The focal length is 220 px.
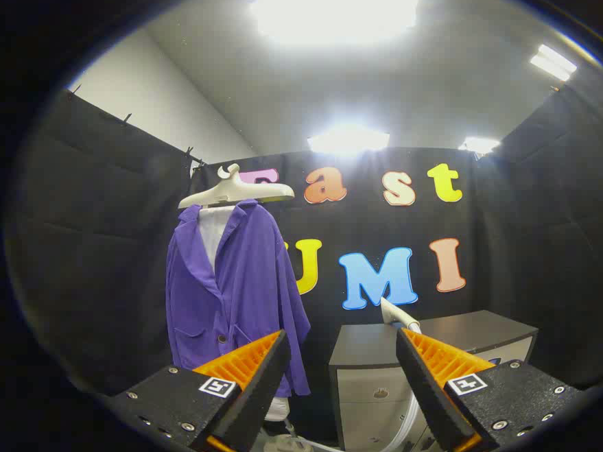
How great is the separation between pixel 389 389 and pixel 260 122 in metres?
3.03

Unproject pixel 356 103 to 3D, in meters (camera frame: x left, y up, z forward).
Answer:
(-0.556, 1.645, 2.184)

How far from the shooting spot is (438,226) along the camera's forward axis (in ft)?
3.19

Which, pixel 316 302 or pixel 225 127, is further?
pixel 225 127

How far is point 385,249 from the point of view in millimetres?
998

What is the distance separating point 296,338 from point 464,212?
3.527 feet

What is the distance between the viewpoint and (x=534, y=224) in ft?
1.86

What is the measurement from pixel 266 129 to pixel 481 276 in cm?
294.6

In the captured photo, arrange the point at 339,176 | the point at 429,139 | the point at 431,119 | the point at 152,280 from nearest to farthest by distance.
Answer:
1. the point at 152,280
2. the point at 339,176
3. the point at 431,119
4. the point at 429,139

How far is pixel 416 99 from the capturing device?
193.9 centimetres

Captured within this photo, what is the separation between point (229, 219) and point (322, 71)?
2.13 m

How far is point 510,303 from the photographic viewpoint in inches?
24.78

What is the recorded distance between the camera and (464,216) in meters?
0.95

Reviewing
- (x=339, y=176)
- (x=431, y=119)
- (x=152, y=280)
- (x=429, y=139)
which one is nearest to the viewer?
(x=152, y=280)

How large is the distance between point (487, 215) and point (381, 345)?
3.205ft

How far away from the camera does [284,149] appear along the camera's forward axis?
3229mm

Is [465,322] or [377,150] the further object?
[377,150]

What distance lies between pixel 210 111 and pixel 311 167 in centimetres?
174.3

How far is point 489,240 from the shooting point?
32.63 inches

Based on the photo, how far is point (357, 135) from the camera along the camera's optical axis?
109.02 inches

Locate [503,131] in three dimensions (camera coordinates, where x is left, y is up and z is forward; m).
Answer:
(-2.820, 1.708, 1.984)

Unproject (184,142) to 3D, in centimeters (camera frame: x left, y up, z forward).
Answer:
(106.5, 83.8, 165.8)

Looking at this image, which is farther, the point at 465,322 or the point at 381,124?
the point at 381,124
